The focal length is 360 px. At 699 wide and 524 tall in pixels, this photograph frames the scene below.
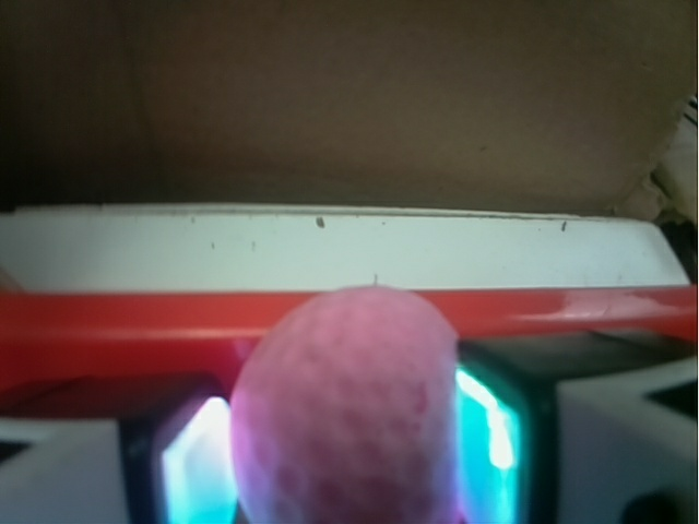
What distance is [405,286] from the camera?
0.100 m

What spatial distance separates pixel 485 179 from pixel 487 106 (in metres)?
0.025

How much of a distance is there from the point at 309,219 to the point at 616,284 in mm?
99

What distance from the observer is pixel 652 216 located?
4.90 inches

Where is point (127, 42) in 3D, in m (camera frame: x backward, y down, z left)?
(-0.084, -0.056, 0.051)

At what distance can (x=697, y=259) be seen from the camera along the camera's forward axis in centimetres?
11.7

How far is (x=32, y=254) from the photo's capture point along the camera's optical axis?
0.093 m

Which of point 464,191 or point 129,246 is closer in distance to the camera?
point 129,246

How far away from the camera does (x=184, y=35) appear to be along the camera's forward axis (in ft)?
0.277

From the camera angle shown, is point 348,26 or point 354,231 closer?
point 348,26

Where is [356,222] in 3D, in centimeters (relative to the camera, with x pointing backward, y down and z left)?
(-11.1, -1.4, -0.8)

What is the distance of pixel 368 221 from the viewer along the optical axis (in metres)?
0.112

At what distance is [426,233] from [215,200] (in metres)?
0.069

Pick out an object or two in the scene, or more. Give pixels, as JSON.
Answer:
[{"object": "small pink ball", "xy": [347, 409]}]

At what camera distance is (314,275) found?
0.099 m

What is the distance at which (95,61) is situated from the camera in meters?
0.087

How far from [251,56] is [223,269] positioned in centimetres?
5.5
